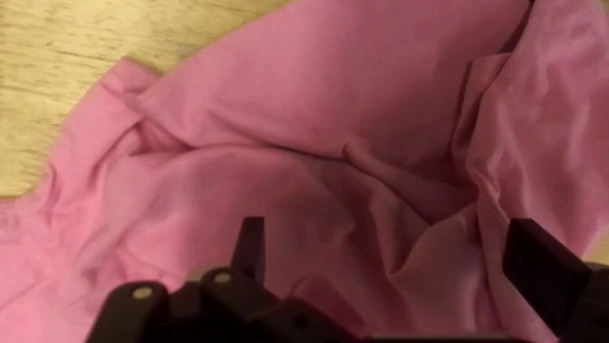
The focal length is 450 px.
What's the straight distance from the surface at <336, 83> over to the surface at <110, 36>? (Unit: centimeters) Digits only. 9.3
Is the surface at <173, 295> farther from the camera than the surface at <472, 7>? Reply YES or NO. NO
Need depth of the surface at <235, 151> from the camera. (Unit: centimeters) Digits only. 18.6
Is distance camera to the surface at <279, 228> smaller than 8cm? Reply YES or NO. NO
